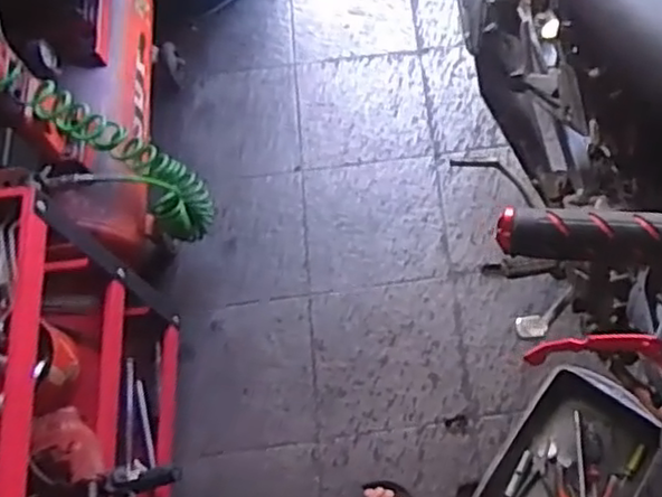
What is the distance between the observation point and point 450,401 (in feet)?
4.48

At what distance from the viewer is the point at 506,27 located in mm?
1202

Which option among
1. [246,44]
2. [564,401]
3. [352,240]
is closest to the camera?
[564,401]

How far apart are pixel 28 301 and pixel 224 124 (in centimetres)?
80.0

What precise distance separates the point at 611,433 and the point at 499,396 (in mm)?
217

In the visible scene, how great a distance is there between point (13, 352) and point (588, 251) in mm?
761

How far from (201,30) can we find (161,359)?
2.579ft

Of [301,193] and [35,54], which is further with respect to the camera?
[301,193]

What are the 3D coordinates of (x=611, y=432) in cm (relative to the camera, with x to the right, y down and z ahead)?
(51.9, 34.1, 126.2)

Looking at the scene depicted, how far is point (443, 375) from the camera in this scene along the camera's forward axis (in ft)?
4.57

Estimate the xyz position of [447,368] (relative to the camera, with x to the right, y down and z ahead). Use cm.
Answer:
(23.5, 23.7, 139.6)

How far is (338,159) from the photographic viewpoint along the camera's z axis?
1.62 metres

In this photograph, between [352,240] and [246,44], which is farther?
[246,44]

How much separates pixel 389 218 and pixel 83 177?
1.910ft

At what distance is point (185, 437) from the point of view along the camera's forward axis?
1.42 meters

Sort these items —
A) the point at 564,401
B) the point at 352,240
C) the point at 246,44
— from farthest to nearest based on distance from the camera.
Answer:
1. the point at 246,44
2. the point at 352,240
3. the point at 564,401

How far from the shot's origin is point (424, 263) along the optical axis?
4.879 ft

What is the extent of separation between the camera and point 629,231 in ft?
1.36

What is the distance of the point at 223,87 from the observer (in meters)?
1.75

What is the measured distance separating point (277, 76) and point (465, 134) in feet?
1.51

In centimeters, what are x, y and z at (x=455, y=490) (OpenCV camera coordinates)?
(23.1, 44.0, 128.4)

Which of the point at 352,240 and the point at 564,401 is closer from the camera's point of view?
the point at 564,401

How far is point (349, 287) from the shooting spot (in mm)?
1499
